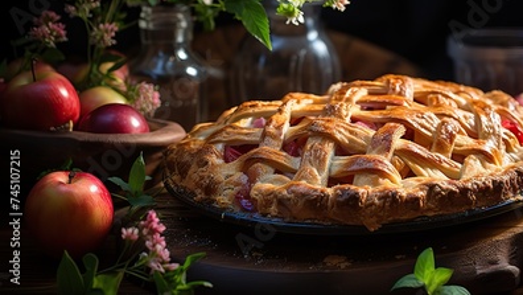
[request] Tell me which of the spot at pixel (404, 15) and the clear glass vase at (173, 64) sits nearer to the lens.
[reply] The clear glass vase at (173, 64).
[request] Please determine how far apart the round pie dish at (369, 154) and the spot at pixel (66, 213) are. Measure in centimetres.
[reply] 23.0 cm.
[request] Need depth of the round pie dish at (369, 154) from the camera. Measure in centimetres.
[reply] 110.7 cm.
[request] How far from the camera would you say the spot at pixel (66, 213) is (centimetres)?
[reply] 111.0 cm.
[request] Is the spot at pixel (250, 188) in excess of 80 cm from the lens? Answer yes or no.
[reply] Yes.
